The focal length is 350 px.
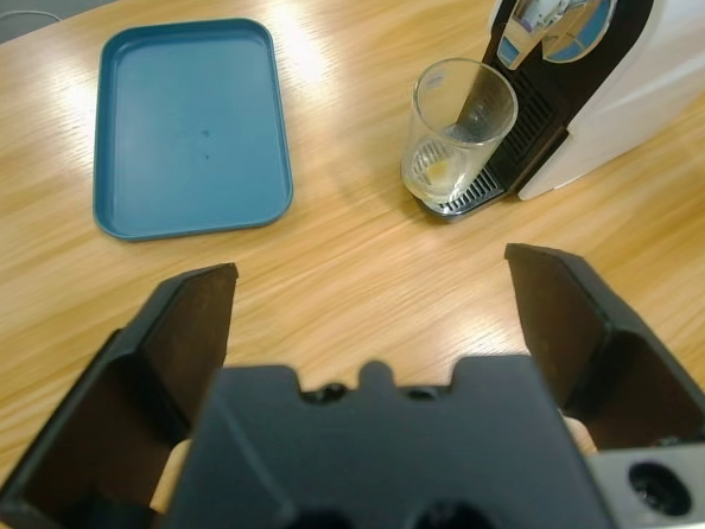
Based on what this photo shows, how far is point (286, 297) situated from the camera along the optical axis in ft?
0.99

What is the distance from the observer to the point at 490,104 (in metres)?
0.28

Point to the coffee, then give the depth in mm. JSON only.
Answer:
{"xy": [436, 172], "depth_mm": 269}

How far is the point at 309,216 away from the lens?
327mm

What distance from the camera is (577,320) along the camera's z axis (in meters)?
0.08

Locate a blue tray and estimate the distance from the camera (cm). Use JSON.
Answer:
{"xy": [194, 126], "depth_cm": 35.3}

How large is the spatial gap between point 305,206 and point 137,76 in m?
0.22

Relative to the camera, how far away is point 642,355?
67 millimetres

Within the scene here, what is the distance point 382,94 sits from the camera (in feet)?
1.23

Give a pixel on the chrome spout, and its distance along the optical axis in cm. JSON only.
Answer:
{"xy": [548, 12], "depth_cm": 18.6}

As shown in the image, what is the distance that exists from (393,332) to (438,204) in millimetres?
119

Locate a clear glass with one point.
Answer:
[456,131]

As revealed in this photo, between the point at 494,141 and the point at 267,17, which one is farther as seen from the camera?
the point at 267,17

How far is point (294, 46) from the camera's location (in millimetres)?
391

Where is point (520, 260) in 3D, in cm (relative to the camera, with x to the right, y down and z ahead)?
(5.4, -0.1, 11.1)

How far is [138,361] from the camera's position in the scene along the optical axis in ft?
0.24

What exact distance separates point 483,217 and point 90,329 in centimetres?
35.1

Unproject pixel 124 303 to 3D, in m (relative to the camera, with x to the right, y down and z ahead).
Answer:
(-0.188, 0.032, 0.295)

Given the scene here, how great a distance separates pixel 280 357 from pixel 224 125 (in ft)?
0.75

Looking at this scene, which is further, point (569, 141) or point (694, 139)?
point (694, 139)

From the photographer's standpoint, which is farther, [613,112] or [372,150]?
[372,150]
